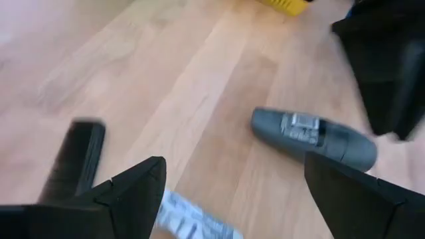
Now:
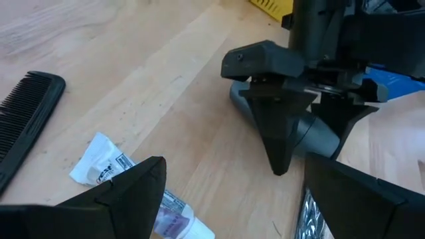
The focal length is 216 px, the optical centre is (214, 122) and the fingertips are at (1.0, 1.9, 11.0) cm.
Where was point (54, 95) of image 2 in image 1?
[98, 140]
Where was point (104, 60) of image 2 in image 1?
[134, 94]
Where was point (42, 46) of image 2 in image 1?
[78, 93]
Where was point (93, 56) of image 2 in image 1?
[124, 93]
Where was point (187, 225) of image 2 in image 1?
out of view
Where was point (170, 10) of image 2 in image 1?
[184, 30]
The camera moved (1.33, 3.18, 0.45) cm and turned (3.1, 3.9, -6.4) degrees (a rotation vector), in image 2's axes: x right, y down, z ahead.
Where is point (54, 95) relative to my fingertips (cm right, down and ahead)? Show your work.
Match in image 1: (98, 140)
Lens distortion: small
Corrected for the turn = (98, 140) rotated by (-3.1, -3.9, 6.4) degrees = (76, 138)
Shift in y = 138 - 95 = 43 px
Pixels from centre = 138 - 122 = 16 px
Depth = (focal length * move down - pixels from centre * move ahead) / shift = (216 * 3.18 - 16 * 0.45) / 43 = (686.88 - 7.2) / 43 = 679.68 / 43 = 15.8 cm
Right of the camera = (x - centre x) * depth / focal length = (54 - 214) * 15.8 / 216 = -11.7 cm
Down from the camera = (y - centre y) * depth / focal length = (95 - 122) * 15.8 / 216 = -2.0 cm
From the fingertips = (right, down, depth) - fingertips = (-11.7, -2.0, 15.8) - (1.0, 1.9, 11.0) = (-12.7, -3.9, 4.8) cm
Between the fingers? no
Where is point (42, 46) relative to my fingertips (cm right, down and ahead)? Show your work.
Match in image 1: (78, 93)
Lens distortion: small
Corrected for the turn = (78, 93) rotated by (-3.1, -3.9, 6.4) degrees = (61, 87)
Shift in y = 87 - 46 = 41 px
Pixels from centre = 87 - 122 = -35 px
Depth = (focal length * move down - pixels from centre * move ahead) / shift = (216 * 3.18 - (-35) * 0.45) / 41 = (686.88 - (-15.75)) / 41 = 702.63 / 41 = 17.1 cm
Right of the camera ≈ -13.8 cm
Down from the camera ≈ -6.1 cm
From the fingertips = (right, down, depth) - fingertips = (-13.8, -6.1, 17.1) - (1.0, 1.9, 11.0) = (-14.8, -8.0, 6.1) cm
Between the fingers? no
